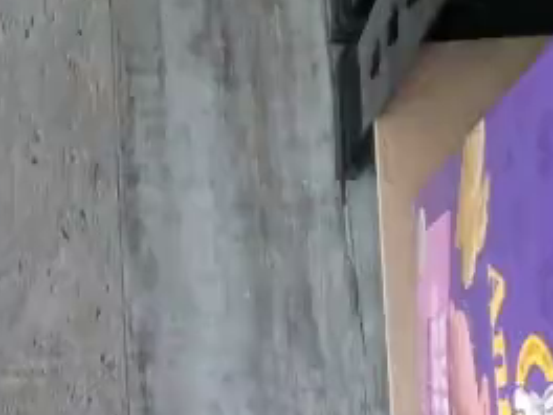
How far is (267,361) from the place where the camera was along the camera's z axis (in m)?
0.485

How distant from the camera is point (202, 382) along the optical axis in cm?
48.2

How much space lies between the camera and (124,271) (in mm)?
487

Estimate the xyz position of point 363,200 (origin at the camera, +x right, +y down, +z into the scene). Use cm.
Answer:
(3.4, -0.3, 49.8)

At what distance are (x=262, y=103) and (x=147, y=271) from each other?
8.1cm

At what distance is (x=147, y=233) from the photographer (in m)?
0.489

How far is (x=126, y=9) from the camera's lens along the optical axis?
503 mm

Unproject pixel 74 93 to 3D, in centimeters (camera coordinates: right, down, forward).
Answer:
(-8.0, -4.5, 49.6)

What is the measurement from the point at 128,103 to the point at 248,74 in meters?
0.049

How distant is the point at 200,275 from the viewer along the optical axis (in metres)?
0.489

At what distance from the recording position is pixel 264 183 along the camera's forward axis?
49.6 centimetres

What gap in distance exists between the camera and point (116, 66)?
0.499 metres

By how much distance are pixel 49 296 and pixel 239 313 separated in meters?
0.074

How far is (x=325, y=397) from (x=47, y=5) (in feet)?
0.623

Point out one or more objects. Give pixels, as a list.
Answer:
- wooden shelf board (407,145)
